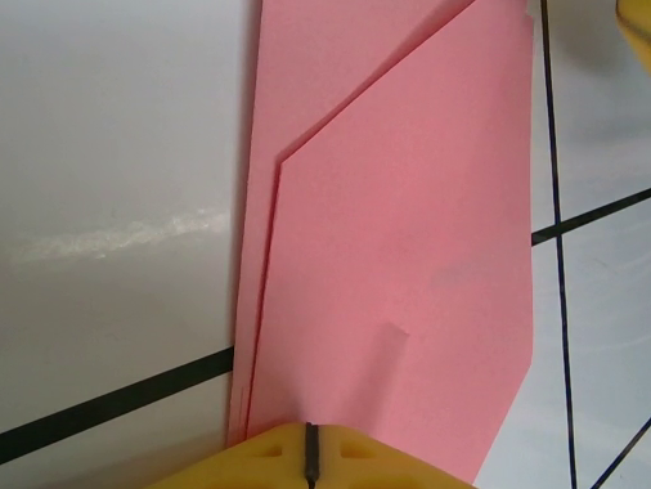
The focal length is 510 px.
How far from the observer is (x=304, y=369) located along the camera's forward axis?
96 millimetres

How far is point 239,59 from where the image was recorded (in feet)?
0.283

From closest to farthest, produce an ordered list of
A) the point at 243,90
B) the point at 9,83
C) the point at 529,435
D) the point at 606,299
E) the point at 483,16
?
the point at 9,83 < the point at 243,90 < the point at 483,16 < the point at 529,435 < the point at 606,299

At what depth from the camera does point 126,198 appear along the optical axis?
0.074 metres

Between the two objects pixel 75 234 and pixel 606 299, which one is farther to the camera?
pixel 606 299

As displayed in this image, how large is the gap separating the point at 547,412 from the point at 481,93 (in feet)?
0.333

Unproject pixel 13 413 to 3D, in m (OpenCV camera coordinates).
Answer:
(-0.041, 0.022, 0.064)

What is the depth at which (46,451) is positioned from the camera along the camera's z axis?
0.067 m

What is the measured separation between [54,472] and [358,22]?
0.314ft

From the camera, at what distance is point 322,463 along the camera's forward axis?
7.4cm

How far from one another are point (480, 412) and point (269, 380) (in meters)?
0.072

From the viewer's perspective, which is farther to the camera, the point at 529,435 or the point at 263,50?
the point at 529,435

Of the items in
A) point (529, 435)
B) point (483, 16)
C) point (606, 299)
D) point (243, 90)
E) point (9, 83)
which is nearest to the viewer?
point (9, 83)

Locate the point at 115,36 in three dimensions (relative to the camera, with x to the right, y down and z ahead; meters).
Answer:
(-0.030, -0.030, 0.072)

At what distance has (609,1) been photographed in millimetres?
186

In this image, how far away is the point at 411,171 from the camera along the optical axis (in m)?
0.116

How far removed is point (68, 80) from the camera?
2.69 inches

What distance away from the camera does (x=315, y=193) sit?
97 mm

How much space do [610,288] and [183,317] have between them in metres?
0.172

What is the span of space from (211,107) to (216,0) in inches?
0.68

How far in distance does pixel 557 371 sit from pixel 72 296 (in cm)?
15.1

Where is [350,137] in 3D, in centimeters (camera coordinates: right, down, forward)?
(0.5, -2.1, 10.3)
